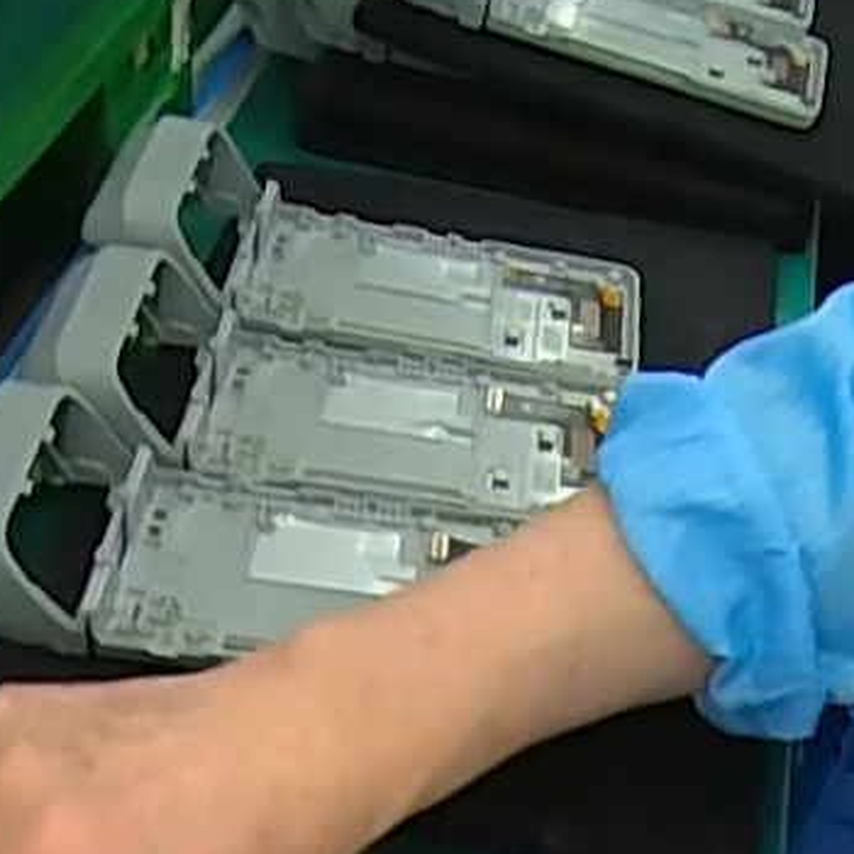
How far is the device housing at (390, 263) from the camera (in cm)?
60.7
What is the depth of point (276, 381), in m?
0.519
